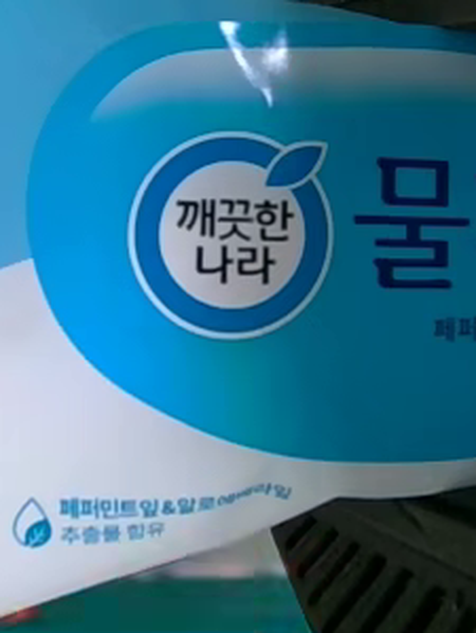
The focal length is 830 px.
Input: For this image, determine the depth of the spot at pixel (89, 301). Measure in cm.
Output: 8.7 centimetres
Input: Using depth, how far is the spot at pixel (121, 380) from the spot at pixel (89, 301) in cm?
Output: 0.9 centimetres
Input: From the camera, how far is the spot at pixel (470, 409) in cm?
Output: 9.4 centimetres
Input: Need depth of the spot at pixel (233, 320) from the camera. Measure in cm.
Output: 8.9 centimetres
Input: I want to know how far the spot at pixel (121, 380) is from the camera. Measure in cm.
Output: 8.9 centimetres
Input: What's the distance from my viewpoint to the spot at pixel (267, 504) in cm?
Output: 9.4 centimetres
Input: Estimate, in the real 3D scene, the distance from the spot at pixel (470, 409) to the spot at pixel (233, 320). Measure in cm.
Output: 2.8 centimetres
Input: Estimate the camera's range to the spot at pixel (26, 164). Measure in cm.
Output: 8.5 centimetres
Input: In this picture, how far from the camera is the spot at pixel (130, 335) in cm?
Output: 8.8 centimetres
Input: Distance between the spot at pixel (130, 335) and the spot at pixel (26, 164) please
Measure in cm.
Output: 2.1 centimetres
